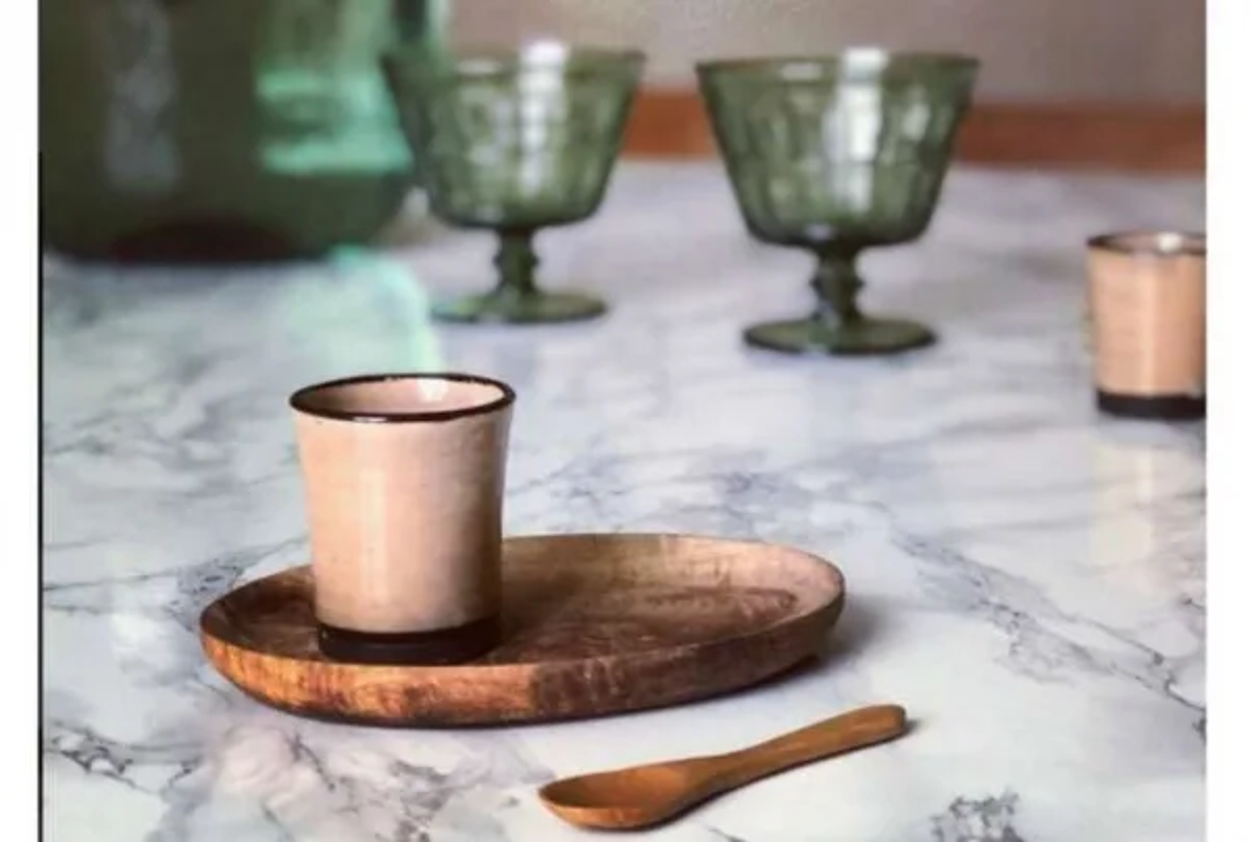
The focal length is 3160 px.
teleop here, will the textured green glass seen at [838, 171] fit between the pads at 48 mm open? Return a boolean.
False
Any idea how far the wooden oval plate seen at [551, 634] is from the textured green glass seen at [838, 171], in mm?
Around 550 mm
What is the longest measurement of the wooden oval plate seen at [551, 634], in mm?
Around 178 mm
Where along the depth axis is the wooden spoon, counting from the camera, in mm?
Around 817 mm
